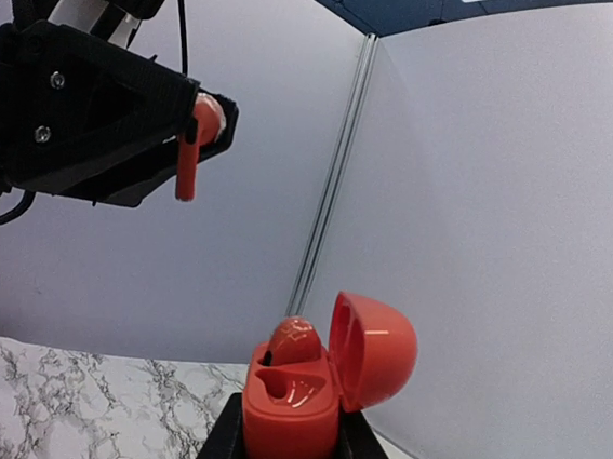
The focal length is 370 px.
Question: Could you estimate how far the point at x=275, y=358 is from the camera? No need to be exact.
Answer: 3 inches

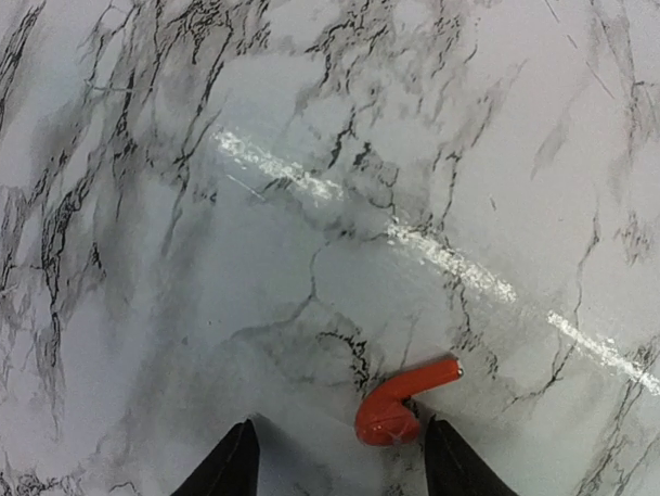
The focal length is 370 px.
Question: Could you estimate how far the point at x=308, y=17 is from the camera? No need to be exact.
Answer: 4 inches

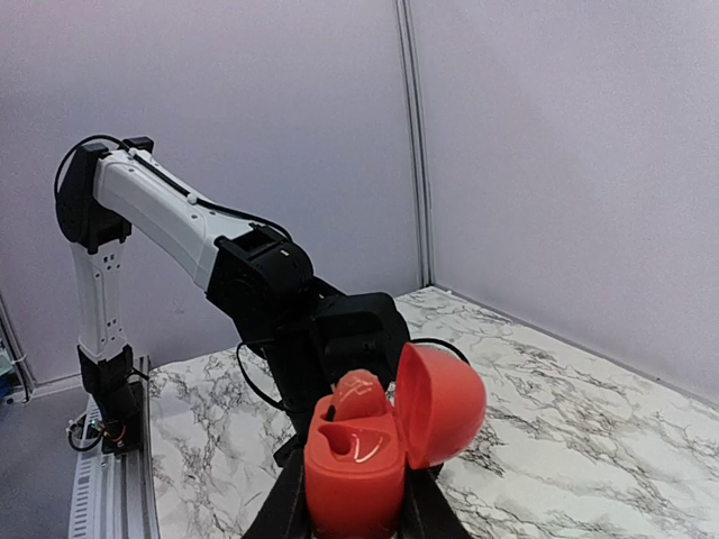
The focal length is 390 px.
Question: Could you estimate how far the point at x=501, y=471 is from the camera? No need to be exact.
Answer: 15 inches

